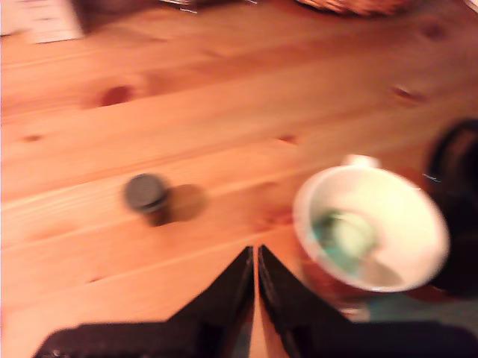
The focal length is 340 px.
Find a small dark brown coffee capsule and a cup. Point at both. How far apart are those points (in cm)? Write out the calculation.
Small dark brown coffee capsule: at (146, 192), depth: about 25.0 cm
Cup: at (408, 251), depth: about 21.6 cm
Offset across the image: about 17.9 cm
Depth offset = 25.0 - 21.6 = 3.4 cm
Total distance = sqrt(offset across the image^2 + depth offset^2) = sqrt(17.9^2 + 3.4^2) = 18.2 cm
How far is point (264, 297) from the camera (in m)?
0.10
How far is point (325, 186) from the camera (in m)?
0.22
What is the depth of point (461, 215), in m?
0.21
